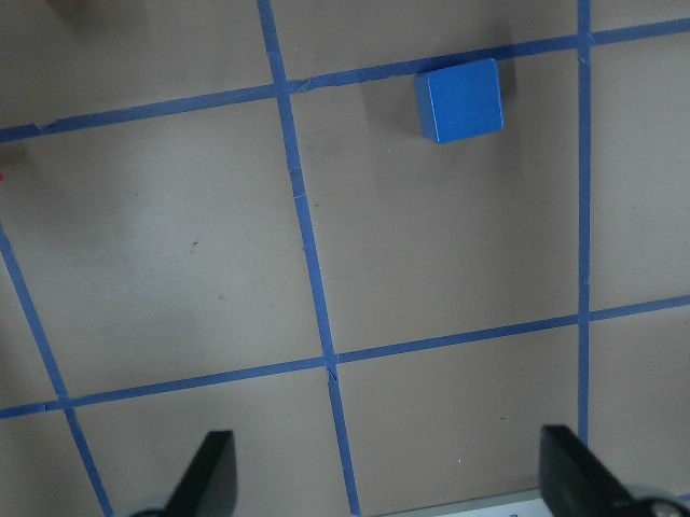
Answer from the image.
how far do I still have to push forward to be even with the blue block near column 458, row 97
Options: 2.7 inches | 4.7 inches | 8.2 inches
8.2 inches

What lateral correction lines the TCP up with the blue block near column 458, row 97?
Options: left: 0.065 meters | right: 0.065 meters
right: 0.065 meters

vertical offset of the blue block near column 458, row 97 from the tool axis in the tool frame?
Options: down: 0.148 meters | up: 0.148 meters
up: 0.148 meters

